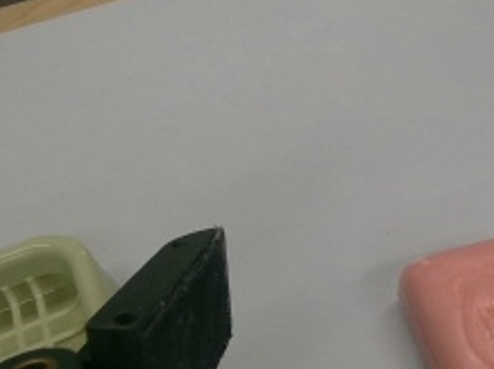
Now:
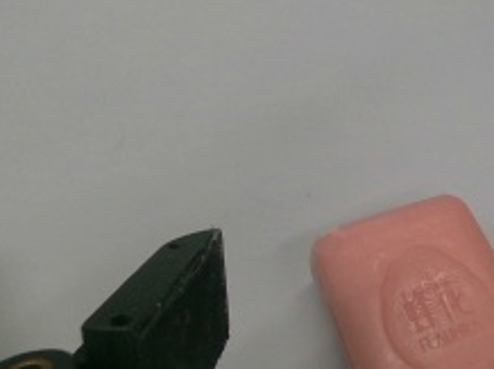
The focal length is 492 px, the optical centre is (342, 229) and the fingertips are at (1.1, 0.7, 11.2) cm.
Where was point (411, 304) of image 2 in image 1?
[485, 318]
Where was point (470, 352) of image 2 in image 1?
out of view
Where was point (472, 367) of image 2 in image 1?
out of view
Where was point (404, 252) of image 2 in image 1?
[478, 278]
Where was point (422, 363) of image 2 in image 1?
out of view
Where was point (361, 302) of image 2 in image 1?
[446, 315]
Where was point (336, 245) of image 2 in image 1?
[424, 271]
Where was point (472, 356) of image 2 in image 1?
out of view
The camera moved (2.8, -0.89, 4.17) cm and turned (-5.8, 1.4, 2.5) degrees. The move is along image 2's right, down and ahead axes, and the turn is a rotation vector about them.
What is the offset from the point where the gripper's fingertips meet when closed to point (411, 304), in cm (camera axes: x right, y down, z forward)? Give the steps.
In image 1: (485, 318)
Lens distortion: small
With the camera's turn undone = (485, 318) rotated by (5.8, -1.4, -2.5) degrees = (473, 261)
Shift in x = 473 − 411 = 62 px
Pixels from centre = 473 − 342 = 131 px
Depth = (focal length × move right − pixels from centre × move ahead) ÷ shift = (492 × 2.8 − 131 × 4.17) ÷ 62 = (1377.6 − 546.27) ÷ 62 = 831.33 ÷ 62 = 13.4 cm
Right of the camera = (x − centre x) × depth ÷ focal length = (411 − 342) × 13.4 ÷ 492 = 1.9 cm
Down from the camera = (y − centre y) × depth ÷ focal length = (304 − 229) × 13.4 ÷ 492 = 2.0 cm
Offset = (right, down, depth) − fingertips = (1.9, 2.0, 13.4) − (1.1, 0.7, 11.2) = (0.8, 1.3, 2.2) cm
Would closing now pinch that exact spot? no
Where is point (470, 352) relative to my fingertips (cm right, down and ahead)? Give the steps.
In image 1: out of view, so can't triangulate
Estimated depth ≈ 12.7 cm
Right of the camera = (x − centre x) × depth ÷ focal length = (470 − 342) × 12.7 ÷ 492 = 3.3 cm
Down from the camera = (y − centre y) × depth ÷ focal length = (352 − 229) × 12.7 ÷ 492 = 3.2 cm
Offset = (right, down, depth) − fingertips = (3.3, 3.2, 12.7) − (1.1, 0.7, 11.2) = (2.2, 2.5, 1.5) cm
Would closing now pinch that exact spot? no
